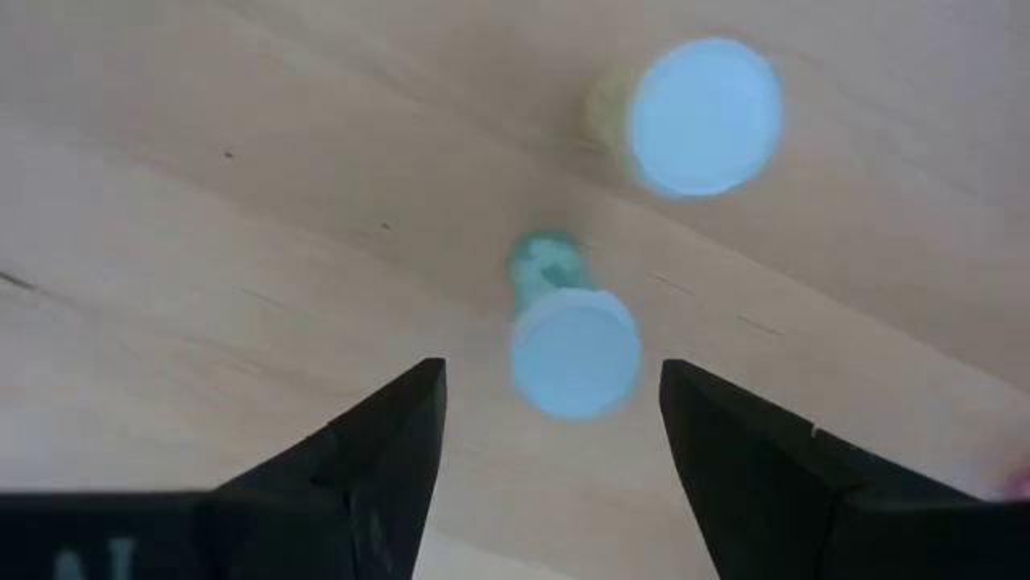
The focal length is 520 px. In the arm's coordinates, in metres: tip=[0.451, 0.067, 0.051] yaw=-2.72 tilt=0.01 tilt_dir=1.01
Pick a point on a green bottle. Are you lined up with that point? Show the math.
Green bottle: at (567, 329)
Where the gripper would land: (565, 373)
Offset right in the picture ≈ -0.001 m
Offset up in the picture ≈ 0.013 m
Picture right, in the arm's axes = (cos(yaw), sin(yaw)) = (cos(-2.72), sin(-2.72)) = (-0.912, -0.409)
Picture up, in the arm's axes = (-sin(yaw), cos(yaw)) = (0.409, -0.912)
Move = offset right × picture right + offset up × picture up = -0.001 × (-0.912, -0.409) + 0.013 × (0.409, -0.912) = (0.006, -0.011) m
Goal = tip + move = (0.451, 0.067) + (0.006, -0.011) = (0.457, 0.056) m
Distance to move = √(0.006² + (-0.011)²) = 0.013 m
Lined up (within 0.02 m)? 0.013 < 0.02, so yes
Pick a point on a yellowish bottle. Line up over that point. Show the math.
Yellowish bottle: at (692, 118)
Where the gripper would land: (565, 373)
Offset right in the picture ≈ 0.019 m
Offset up in the picture ≈ 0.052 m
Picture right, in the arm's axes = (cos(yaw), sin(yaw)) = (cos(-2.72), sin(-2.72)) = (-0.912, -0.409)
Picture up, in the arm's axes = (-sin(yaw), cos(yaw)) = (0.409, -0.912)
Move = offset right × picture right + offset up × picture up = 0.019 × (-0.912, -0.409) + 0.052 × (0.409, -0.912) = (0.004, -0.055) m
Goal = tip + move = (0.451, 0.067) + (0.004, -0.055) = (0.455, 0.012) m
Distance to move = √(0.004² + (-0.055)²) = 0.055 m
Lined up already (within 0.02 m)? 0.055 ≥ 0.02, so no
